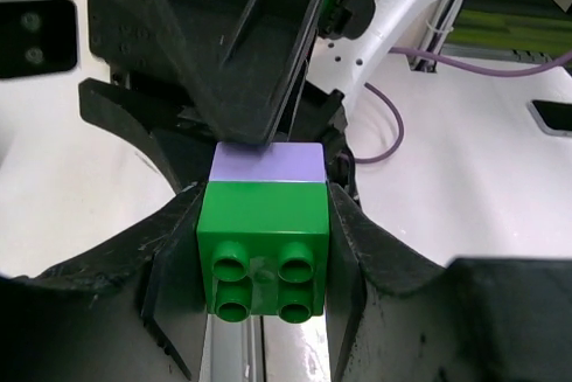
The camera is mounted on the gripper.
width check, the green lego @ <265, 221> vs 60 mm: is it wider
No.
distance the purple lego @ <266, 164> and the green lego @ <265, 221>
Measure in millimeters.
23 mm.
